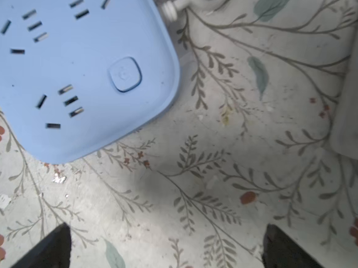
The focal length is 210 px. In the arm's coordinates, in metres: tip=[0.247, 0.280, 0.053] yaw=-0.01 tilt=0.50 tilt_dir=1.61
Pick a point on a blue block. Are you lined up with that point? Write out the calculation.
Blue block: pixel (75, 56)
Where the gripper would land: (167, 199)
Error right in the picture: about -0.048 m
Error up in the picture: about 0.082 m
Picture right, in the arm's axes = (cos(yaw), sin(yaw)) = (cos(-0.01), sin(-0.01)) = (1.000, -0.010)
Picture up, in the arm's axes = (-sin(yaw), cos(yaw)) = (0.010, 1.000)
Move = error right * picture right + error up * picture up = -0.048 * (1.000, -0.010) + 0.082 * (0.010, 1.000) = (-0.047, 0.082) m
Target = tip + move = (0.247, 0.280) + (-0.047, 0.082) = (0.200, 0.362) m
Length of the move = sqrt((-0.047)^2 + 0.082^2) = 0.095 m
Lined up (within 0.02 m)? 0.095 >= 0.02, so no
